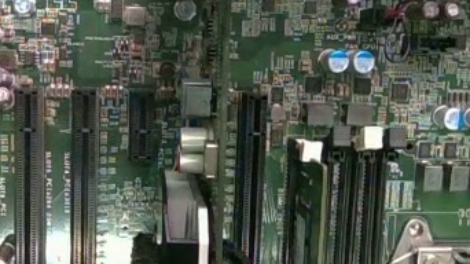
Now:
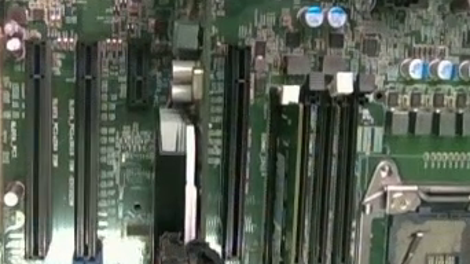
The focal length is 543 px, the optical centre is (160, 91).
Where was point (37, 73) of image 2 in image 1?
[28, 126]
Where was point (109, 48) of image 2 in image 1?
[108, 96]
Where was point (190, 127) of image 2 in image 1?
[202, 204]
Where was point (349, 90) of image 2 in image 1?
[378, 145]
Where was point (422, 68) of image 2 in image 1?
[459, 117]
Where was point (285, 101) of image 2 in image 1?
[306, 157]
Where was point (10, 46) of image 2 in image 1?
out of view
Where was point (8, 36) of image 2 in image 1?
out of view
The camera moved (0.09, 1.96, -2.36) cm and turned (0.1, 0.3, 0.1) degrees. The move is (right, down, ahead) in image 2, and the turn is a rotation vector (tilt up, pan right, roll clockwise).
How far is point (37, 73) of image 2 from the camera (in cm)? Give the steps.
Match in image 1: (28, 126)
Lens distortion: small
Corrected for the turn = (28, 126) rotated by (-0.1, -0.3, -0.1) degrees = (25, 127)
Parallax in y = 127 - 73 = 54 px
Pixels from centre = 127 - 91 = 36 px
Depth = (focal length * move down - pixels from centre * move ahead) / parallax = (543 * 1.96 - 36 * (-2.36)) / 54 = (1064.28 - (-84.96)) / 54 = 1149.24 / 54 = 21.3 cm
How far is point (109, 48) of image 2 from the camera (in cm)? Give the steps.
Match in image 1: (108, 96)
Lens distortion: small
Corrected for the turn = (108, 96) rotated by (-0.1, -0.3, -0.1) degrees = (105, 97)
Parallax in y = 97 - 48 = 49 px
Pixels from centre = 97 - 91 = 6 px
Depth = (focal length * move down - pixels from centre * move ahead) / parallax = (543 * 1.96 - 6 * (-2.36)) / 49 = (1064.28 - (-14.16)) / 49 = 1078.44 / 49 = 22.0 cm
